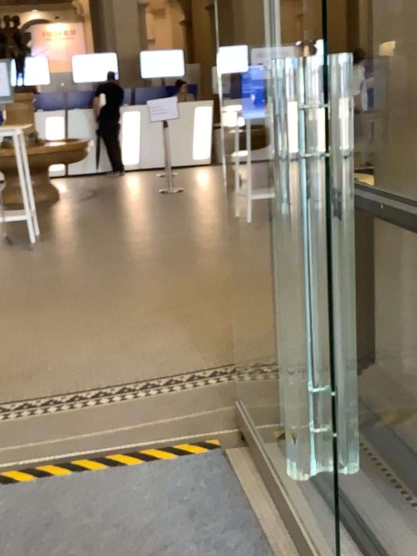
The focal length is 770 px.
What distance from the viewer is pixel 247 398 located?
12.1 feet

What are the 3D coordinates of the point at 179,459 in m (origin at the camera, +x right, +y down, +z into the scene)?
(-0.12, 0.74, 3.14)

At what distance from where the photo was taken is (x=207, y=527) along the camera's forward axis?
263 centimetres

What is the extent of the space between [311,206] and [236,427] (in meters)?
1.65

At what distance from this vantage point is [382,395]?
3129mm

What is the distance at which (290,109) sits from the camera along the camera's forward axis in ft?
6.42

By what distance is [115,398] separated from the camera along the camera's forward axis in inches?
149

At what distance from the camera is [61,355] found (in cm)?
440

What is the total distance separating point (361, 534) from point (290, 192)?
1.21 metres

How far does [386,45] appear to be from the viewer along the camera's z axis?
2.81 meters

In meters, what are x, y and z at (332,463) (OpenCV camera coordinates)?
(0.36, 0.54, 2.25)

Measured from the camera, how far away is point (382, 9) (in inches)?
111

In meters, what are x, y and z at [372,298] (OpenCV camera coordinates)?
(0.69, 0.09, 3.23)

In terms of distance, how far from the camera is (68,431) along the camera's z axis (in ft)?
11.4
